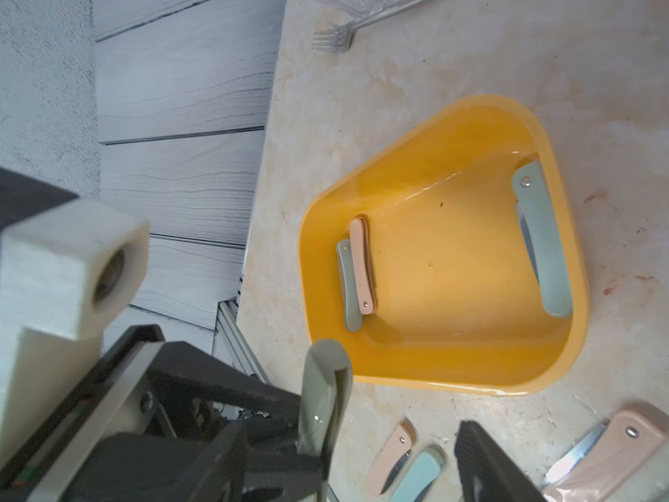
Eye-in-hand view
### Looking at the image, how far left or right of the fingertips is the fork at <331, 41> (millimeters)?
33 millimeters to the left.

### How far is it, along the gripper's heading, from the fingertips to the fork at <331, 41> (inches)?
Approximately 15.2 inches.

